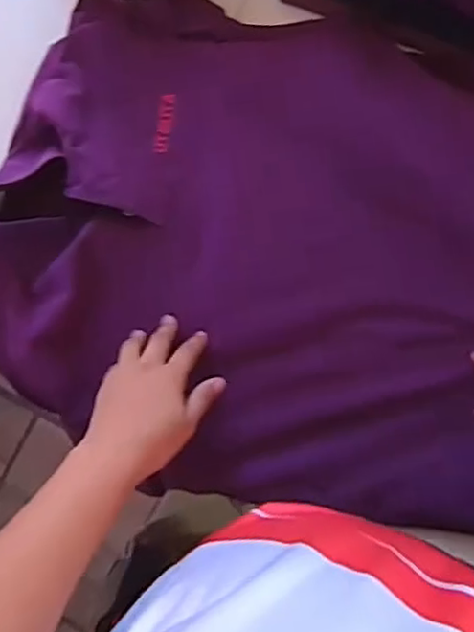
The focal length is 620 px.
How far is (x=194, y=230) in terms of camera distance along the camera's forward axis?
627 mm

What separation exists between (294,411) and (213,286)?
148mm

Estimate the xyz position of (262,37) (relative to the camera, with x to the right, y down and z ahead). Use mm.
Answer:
(28, -308, 635)

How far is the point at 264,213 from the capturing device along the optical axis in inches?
24.73

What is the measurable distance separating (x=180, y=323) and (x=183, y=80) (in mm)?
258

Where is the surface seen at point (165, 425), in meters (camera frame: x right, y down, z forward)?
(-0.057, 0.081, 0.513)

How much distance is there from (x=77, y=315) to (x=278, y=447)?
235 mm

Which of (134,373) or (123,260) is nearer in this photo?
(134,373)

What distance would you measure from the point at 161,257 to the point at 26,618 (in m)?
0.321

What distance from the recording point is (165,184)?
62.1 cm

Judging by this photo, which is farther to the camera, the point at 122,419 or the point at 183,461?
the point at 183,461

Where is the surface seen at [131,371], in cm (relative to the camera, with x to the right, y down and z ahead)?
(-8.9, 4.1, 54.1)

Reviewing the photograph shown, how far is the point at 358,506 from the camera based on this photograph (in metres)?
0.632

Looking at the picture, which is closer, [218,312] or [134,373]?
[134,373]

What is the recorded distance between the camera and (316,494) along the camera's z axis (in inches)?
25.10

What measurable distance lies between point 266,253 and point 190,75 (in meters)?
0.211

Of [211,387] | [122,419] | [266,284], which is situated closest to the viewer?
[122,419]

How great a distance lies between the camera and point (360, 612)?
0.299 meters

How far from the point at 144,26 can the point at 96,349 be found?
13.50 inches

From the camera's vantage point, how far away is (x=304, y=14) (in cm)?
63.5

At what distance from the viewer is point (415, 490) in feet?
2.041

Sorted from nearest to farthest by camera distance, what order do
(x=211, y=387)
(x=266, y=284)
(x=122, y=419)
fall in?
(x=122, y=419) → (x=211, y=387) → (x=266, y=284)

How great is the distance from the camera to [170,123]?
2.115 ft
